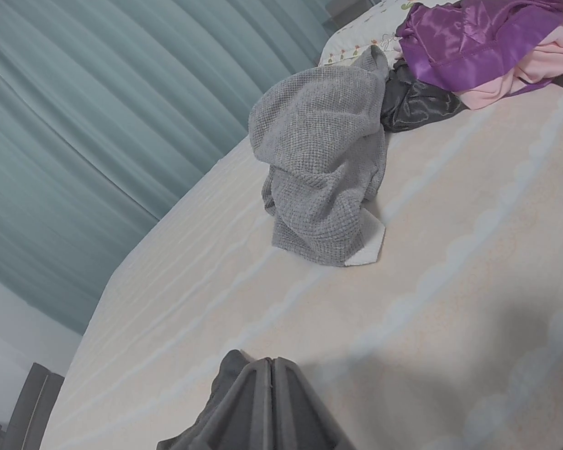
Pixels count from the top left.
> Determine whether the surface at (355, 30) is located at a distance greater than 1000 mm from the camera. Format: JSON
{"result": false}
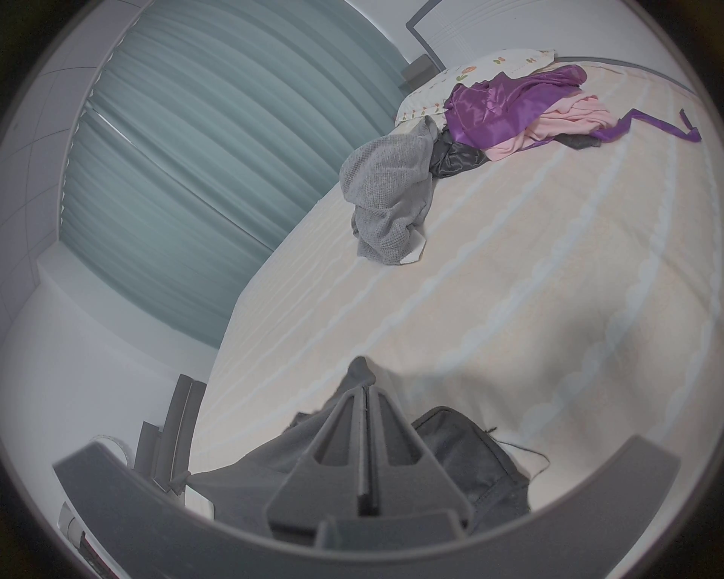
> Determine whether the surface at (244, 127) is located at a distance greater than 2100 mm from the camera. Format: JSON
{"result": false}
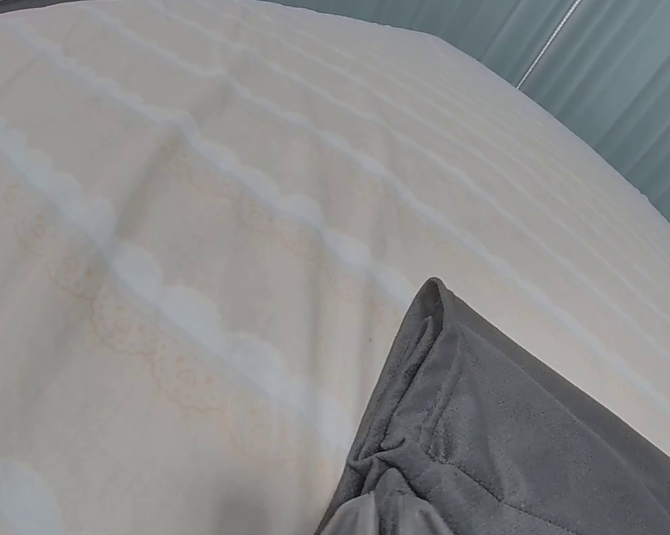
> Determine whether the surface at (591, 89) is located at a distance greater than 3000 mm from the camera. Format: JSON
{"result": false}
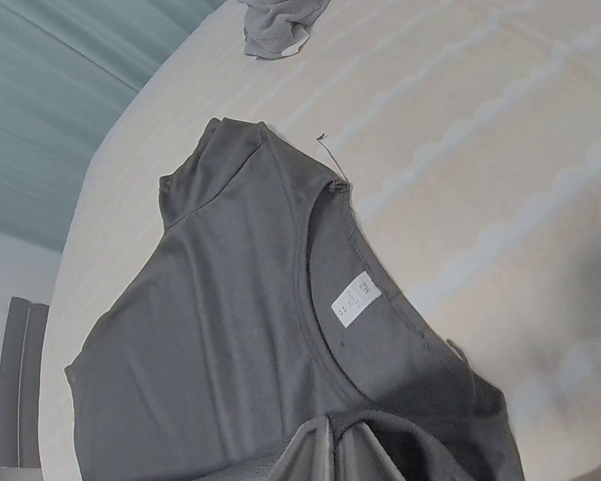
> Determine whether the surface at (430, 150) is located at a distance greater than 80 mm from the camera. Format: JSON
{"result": true}
